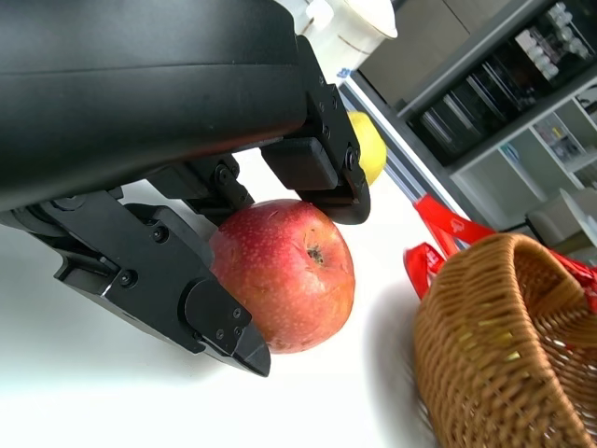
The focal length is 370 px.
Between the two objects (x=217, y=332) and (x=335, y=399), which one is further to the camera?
(x=335, y=399)

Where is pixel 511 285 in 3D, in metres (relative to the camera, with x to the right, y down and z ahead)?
(0.100, 0.029, 0.177)

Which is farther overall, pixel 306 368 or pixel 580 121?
pixel 580 121

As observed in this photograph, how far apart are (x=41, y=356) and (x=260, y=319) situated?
0.236ft

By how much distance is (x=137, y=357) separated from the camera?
0.451ft

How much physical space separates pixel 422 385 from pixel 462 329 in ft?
0.170

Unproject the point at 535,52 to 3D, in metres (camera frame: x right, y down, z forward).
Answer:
(1.832, -1.352, 2.885)

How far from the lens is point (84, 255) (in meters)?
0.080

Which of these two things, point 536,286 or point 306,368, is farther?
point 536,286

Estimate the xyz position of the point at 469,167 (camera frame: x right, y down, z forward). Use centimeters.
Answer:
(154.9, -52.7, 343.3)

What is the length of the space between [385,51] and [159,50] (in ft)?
12.120

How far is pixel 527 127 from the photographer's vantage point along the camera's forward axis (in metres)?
3.061

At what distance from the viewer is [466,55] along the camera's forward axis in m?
3.048

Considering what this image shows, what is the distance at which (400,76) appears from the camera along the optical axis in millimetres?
3363

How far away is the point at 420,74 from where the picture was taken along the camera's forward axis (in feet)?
10.760

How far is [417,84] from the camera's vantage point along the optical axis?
332.9 cm

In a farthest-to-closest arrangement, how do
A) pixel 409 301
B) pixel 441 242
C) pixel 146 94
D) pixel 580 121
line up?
pixel 580 121
pixel 441 242
pixel 409 301
pixel 146 94

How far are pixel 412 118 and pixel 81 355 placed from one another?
3704mm

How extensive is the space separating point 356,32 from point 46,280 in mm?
239

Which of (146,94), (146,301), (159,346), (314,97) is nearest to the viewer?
(146,94)

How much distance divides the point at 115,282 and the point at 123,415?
0.235 feet

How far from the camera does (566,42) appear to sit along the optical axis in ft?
9.110

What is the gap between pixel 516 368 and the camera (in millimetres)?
158
